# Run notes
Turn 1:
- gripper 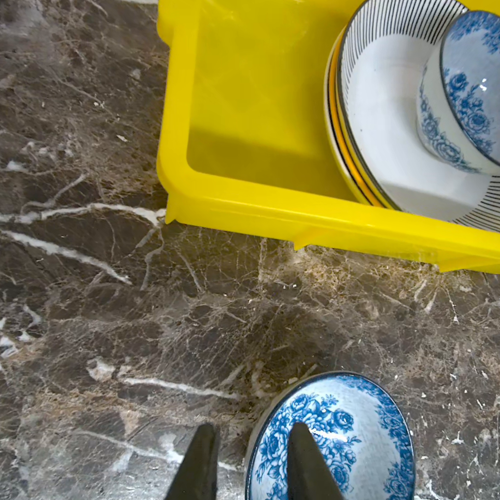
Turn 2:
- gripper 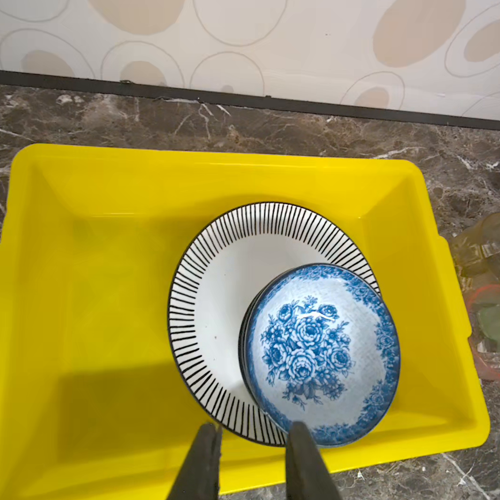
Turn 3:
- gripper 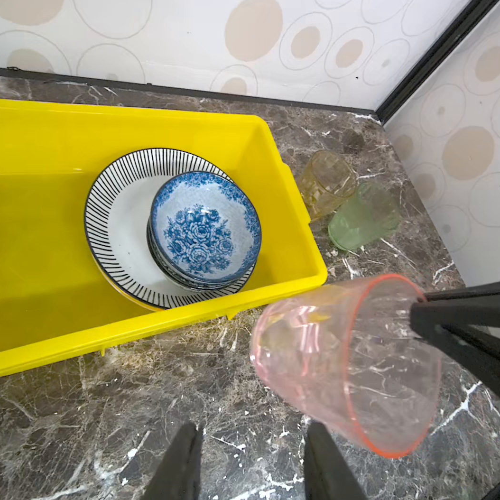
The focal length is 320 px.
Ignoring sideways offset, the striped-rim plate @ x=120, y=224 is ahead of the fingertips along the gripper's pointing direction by 29.0 cm.
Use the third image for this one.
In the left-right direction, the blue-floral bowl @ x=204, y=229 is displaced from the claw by 5.1 cm left.
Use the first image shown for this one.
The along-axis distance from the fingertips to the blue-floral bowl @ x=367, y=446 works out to 8.9 cm.
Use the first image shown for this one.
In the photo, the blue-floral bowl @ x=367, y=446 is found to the right of the gripper.
